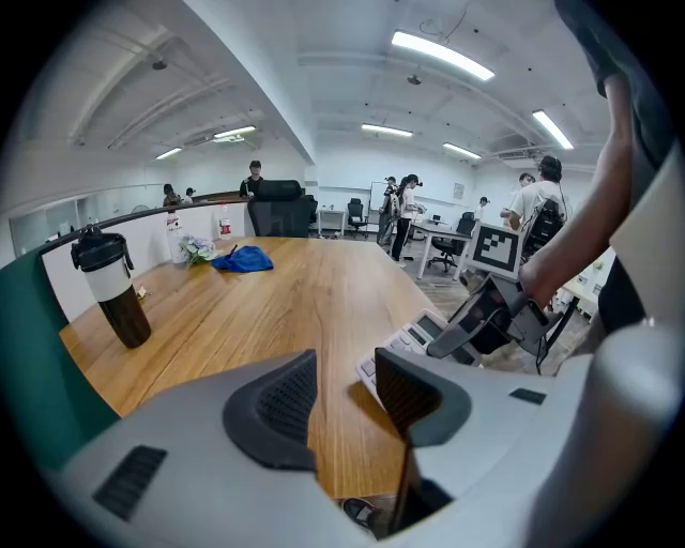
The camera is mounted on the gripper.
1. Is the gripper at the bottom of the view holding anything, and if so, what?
Nothing; its jaws look empty.
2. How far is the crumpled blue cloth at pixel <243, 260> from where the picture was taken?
50.1cm
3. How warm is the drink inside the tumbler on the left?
I can't tell from the photo what temperature the contents are, or whether there is a drink in it at all.
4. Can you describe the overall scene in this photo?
This is a wide fisheye view across a wooden table in a bright, white-walled office or workshop. A dark tumbler, some flowers and a blue cloth are on the table, and a person's arm reaches in from the right. Several people, desks and office chairs are in the background.
